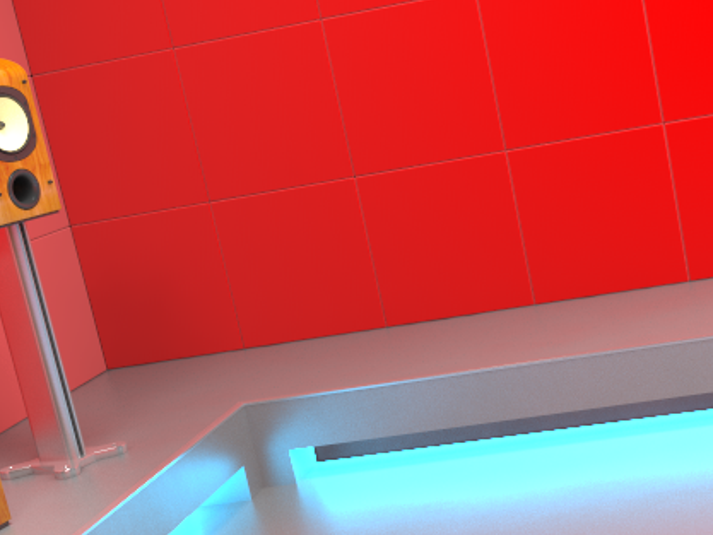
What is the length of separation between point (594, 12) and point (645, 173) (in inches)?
20.1

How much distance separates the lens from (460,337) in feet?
15.0

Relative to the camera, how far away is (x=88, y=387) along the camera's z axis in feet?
16.5

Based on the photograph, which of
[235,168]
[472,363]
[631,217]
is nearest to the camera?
[472,363]

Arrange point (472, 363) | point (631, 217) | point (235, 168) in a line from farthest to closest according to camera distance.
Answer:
point (235, 168) → point (631, 217) → point (472, 363)

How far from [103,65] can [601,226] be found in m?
1.69

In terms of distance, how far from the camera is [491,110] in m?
4.75

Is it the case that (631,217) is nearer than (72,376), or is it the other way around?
(631,217)

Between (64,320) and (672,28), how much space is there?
2154 millimetres

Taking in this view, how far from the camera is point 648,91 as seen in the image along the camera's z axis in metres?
4.60

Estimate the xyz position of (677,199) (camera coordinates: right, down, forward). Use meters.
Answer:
(0.99, -0.21, 4.64)

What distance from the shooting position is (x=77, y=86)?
5.10 m

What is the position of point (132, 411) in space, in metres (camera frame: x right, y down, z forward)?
(-0.65, 0.42, 4.51)

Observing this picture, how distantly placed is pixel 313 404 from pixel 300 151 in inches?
40.8

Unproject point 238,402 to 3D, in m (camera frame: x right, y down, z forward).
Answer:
(-0.33, 0.38, 4.31)

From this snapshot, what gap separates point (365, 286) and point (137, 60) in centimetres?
102

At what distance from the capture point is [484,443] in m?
4.28

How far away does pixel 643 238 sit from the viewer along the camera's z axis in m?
4.69

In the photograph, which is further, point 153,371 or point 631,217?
point 153,371

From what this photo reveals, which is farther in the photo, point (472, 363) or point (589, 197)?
point (589, 197)

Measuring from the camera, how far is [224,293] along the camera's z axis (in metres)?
5.11

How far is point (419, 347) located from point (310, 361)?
1.19 ft

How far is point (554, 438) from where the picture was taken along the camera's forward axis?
4171 mm
